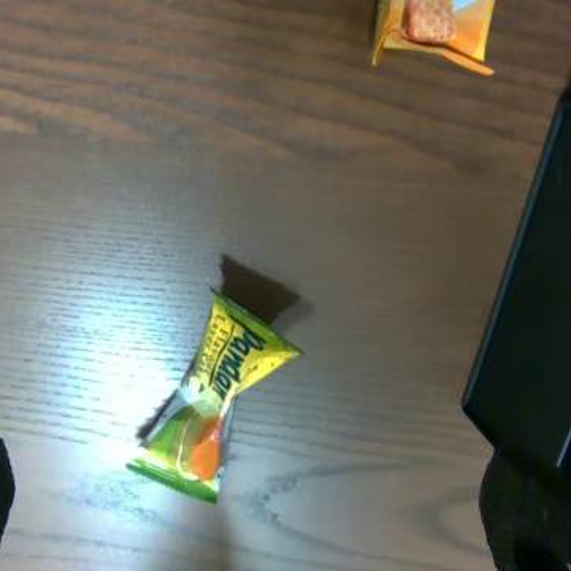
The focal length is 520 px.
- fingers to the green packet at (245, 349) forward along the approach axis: 14.9 centimeters
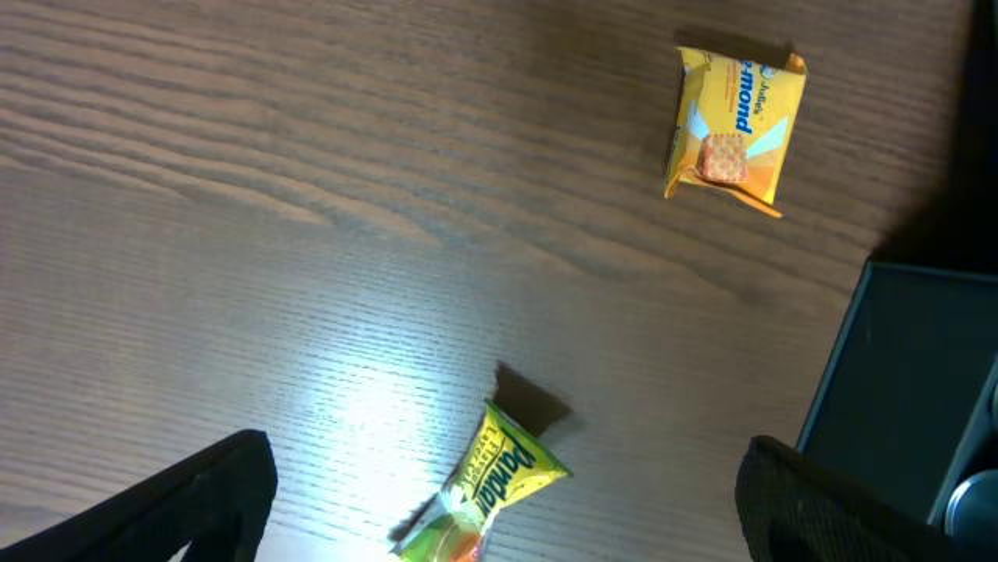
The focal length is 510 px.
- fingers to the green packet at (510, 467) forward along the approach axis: 11.2 centimeters
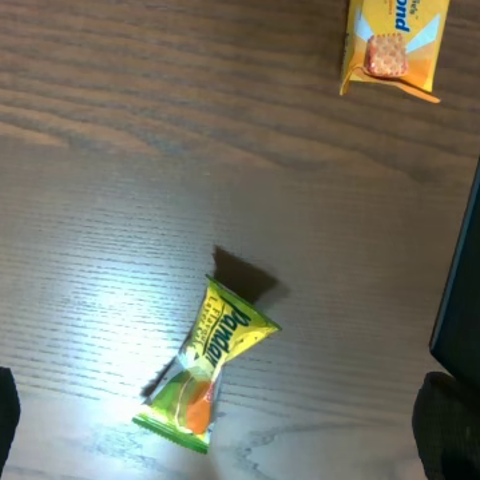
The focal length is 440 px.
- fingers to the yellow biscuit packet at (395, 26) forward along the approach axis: 19.1 centimeters
